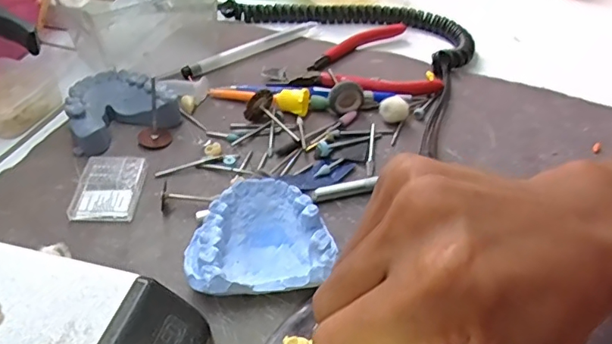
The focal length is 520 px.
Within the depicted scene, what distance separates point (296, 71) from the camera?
383 millimetres

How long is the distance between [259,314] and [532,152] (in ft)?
0.686

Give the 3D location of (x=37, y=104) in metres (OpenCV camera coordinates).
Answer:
(-0.179, -0.045, 0.343)

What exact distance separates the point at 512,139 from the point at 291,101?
150 millimetres

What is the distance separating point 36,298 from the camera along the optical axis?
168 millimetres

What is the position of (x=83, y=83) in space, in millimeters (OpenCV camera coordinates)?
(-145, -58, 337)

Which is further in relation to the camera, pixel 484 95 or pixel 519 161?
pixel 484 95

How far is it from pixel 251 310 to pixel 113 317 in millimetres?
90

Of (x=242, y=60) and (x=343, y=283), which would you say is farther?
(x=242, y=60)

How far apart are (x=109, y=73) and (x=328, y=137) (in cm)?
15.2

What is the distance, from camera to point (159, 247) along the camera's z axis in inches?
10.57

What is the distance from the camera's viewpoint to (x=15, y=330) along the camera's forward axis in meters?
0.160

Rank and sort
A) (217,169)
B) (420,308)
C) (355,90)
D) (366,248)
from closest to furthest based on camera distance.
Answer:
(420,308)
(366,248)
(217,169)
(355,90)

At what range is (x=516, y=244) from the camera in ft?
0.509

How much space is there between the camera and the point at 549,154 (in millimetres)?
335

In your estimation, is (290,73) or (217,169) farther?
(290,73)

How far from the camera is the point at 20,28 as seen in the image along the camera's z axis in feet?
0.925

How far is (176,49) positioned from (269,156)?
0.139 meters

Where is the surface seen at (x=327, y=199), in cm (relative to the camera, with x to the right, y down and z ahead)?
(1.2, 1.6, 29.5)

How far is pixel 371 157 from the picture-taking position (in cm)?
31.9

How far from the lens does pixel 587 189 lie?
7.87 inches

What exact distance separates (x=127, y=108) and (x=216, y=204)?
4.93 inches

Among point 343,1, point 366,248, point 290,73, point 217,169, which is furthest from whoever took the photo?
point 343,1
